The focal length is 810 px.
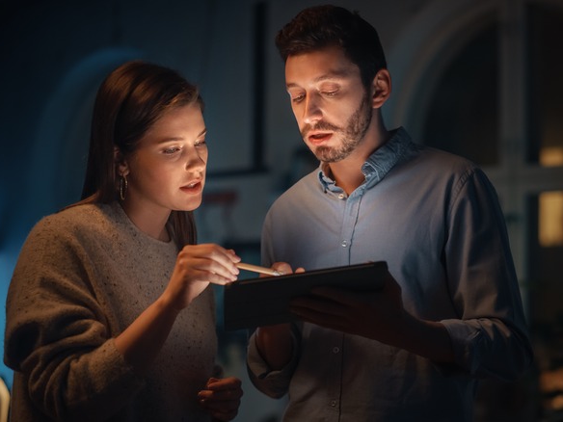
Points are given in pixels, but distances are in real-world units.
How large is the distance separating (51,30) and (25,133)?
932 mm

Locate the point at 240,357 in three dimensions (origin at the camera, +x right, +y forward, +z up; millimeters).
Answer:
(-282, 5564, -1013)

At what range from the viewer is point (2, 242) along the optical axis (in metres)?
7.28

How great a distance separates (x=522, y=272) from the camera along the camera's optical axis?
4769mm

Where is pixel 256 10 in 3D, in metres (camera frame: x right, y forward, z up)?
(-0.17, 5.70, 1.42)

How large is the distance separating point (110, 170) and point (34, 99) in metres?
5.64

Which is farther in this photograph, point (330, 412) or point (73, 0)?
point (73, 0)

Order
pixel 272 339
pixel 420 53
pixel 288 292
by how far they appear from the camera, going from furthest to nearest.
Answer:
pixel 420 53
pixel 272 339
pixel 288 292

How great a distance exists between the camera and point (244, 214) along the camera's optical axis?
5.67 m

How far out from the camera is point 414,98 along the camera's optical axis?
519cm

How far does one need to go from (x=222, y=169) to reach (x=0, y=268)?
268 centimetres

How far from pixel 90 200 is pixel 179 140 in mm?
245

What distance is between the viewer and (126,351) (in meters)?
1.58

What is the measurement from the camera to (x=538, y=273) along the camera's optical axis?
4.79 meters

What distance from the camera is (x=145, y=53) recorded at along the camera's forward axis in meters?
6.28

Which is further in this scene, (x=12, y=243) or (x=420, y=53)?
(x=12, y=243)

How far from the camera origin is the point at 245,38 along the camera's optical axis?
5751mm

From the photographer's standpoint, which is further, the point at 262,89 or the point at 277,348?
the point at 262,89

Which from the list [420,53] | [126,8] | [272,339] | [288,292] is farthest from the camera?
[126,8]

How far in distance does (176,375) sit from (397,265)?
0.55 meters

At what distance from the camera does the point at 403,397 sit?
1.66 meters

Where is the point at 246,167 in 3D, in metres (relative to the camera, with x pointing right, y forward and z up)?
(-0.25, 5.71, 0.31)

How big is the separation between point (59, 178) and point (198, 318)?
5.57 metres
